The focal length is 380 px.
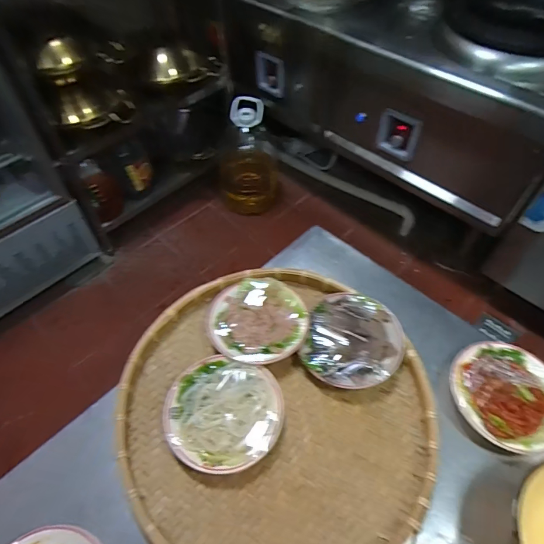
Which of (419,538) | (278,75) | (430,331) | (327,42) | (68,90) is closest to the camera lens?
(419,538)

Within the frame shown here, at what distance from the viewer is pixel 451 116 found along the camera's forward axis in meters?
1.152

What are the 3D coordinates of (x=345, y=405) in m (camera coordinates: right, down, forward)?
(0.101, 0.183, 0.528)

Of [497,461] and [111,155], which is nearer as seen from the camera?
[497,461]

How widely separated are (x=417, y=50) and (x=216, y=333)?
39.02 inches

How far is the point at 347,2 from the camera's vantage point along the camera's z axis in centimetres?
114.5

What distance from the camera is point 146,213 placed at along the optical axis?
136.9 cm

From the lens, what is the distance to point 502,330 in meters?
1.389

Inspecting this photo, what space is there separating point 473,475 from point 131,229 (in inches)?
47.24

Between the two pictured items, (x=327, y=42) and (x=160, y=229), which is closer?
(x=327, y=42)

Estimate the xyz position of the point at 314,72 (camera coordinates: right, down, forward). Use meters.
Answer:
(0.134, -0.624, 1.200)

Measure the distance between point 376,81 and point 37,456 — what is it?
1.240 m

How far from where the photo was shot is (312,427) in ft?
1.688

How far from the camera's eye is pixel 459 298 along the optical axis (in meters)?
1.478

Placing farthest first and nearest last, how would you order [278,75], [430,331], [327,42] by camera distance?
[278,75] → [327,42] → [430,331]

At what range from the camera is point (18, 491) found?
446mm

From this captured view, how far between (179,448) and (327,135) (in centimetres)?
112.3

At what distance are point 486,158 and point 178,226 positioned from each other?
41.34 inches

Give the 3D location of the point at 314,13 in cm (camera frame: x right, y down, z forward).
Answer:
(12.7, -77.3, 114.9)

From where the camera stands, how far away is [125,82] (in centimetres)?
112.4

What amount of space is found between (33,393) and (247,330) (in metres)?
0.846

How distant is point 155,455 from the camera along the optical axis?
48.0cm

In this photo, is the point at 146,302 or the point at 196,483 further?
the point at 146,302
